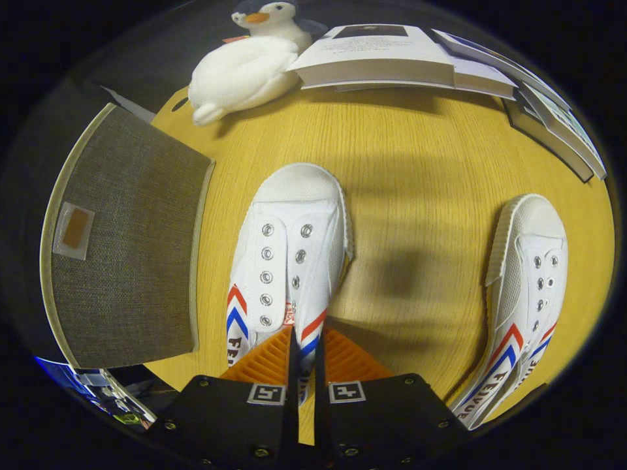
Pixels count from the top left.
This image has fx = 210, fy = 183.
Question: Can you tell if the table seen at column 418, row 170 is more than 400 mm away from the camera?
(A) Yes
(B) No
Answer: B

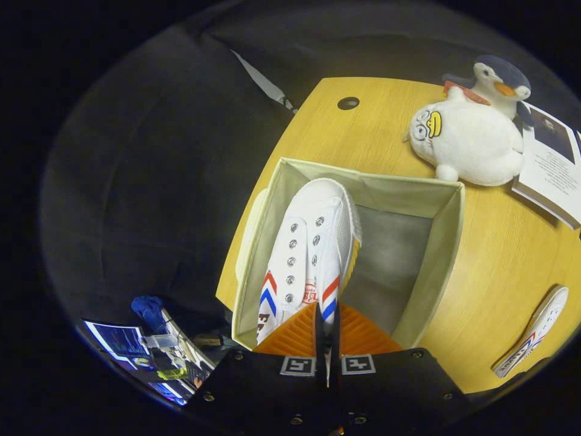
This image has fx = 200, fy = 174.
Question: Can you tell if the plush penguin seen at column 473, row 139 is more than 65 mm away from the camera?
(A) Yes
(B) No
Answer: A

